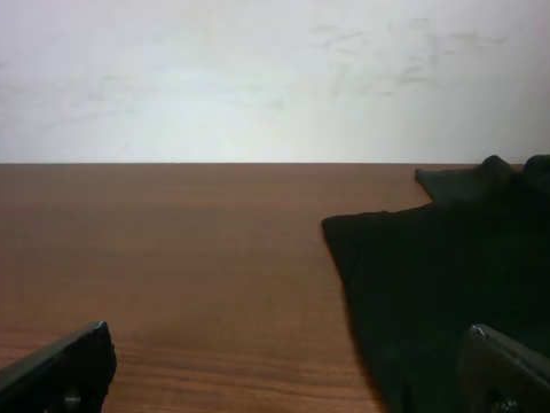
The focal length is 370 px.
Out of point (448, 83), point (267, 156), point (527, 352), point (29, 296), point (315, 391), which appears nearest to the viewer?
point (527, 352)

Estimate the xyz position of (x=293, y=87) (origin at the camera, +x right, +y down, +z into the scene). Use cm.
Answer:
(3.0, -18.7, 58.6)

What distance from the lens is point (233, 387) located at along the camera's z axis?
0.911ft

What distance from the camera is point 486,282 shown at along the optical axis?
0.346 metres

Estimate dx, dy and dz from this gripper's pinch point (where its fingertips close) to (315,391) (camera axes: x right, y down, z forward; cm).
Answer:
(2.7, 10.1, 17.5)

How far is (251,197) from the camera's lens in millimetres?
541

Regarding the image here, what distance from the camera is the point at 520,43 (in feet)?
1.719

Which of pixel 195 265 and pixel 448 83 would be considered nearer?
pixel 195 265

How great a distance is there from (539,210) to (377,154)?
9.96 inches

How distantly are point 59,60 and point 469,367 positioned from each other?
705mm

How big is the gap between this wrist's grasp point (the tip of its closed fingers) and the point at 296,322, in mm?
245

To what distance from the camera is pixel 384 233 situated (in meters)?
0.429

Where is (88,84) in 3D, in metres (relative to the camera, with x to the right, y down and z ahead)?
(-0.306, -0.201, 0.618)

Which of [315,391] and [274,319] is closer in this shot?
[315,391]

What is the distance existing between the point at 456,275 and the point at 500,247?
0.078 m

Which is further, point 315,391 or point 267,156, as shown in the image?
point 267,156

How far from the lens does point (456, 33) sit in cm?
52.6

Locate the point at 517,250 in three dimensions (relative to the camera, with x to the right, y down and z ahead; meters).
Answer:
(0.257, 0.047, 0.384)

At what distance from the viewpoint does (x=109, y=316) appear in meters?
0.351

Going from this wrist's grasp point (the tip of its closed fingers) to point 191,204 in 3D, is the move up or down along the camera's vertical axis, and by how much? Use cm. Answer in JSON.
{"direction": "up", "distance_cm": 3.7}

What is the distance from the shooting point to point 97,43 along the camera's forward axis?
1.918 feet

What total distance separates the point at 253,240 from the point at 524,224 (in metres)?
0.319

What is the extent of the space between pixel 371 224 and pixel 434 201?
0.113 m

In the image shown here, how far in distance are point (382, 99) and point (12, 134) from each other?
2.136ft

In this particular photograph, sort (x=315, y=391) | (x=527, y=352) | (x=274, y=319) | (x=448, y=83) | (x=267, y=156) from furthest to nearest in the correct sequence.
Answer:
(x=267, y=156) → (x=448, y=83) → (x=274, y=319) → (x=315, y=391) → (x=527, y=352)

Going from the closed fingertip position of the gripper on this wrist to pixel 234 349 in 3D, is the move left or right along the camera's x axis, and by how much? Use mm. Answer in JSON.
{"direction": "left", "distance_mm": 36}

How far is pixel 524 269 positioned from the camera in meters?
0.358
